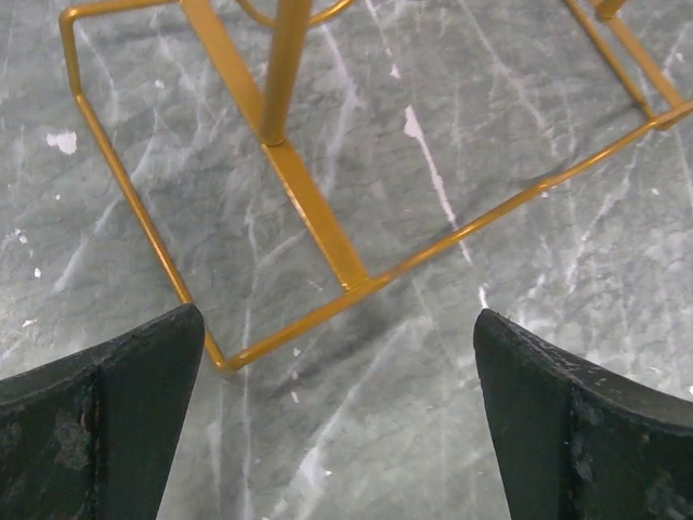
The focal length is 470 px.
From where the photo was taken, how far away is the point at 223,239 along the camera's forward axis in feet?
0.717

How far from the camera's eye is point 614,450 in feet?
0.221

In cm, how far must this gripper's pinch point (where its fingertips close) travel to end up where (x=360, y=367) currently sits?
7.6

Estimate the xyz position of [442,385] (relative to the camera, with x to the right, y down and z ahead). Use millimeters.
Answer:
(47, 61, 226)

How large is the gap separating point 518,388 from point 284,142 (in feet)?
0.424

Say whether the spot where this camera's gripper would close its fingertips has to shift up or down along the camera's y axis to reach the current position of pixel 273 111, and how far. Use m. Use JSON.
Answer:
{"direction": "up", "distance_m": 0.072}

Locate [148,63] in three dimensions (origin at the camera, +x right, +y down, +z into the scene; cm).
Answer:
(-9.9, -9.9, 23.6)

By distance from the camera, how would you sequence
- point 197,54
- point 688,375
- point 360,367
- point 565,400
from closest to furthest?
1. point 565,400
2. point 360,367
3. point 197,54
4. point 688,375

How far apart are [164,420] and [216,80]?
184mm

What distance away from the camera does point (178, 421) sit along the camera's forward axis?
130mm

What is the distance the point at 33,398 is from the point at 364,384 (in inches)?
6.08

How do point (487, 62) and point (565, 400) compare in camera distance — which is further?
point (487, 62)

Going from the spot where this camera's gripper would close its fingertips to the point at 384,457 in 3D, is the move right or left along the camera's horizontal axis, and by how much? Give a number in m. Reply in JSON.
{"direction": "right", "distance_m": 0.020}

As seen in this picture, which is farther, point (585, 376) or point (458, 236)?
point (458, 236)

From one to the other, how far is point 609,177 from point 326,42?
20.0cm

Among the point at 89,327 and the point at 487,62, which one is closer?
the point at 89,327

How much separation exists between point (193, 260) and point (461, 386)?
0.141m

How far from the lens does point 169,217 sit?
215 mm

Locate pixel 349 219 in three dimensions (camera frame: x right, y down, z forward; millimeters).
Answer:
(1, -21, 240)

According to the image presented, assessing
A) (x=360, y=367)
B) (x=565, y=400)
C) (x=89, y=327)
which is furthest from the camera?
(x=360, y=367)

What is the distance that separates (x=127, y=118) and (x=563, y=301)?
0.247 metres

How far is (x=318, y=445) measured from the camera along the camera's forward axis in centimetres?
20.2

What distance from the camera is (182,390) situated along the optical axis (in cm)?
13.3

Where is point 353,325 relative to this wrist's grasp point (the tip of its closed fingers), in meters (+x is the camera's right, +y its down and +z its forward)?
(0.006, 0.013, 0.074)

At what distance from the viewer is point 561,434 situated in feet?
0.278

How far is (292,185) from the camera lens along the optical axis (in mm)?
184

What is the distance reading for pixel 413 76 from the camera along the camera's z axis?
0.281 meters
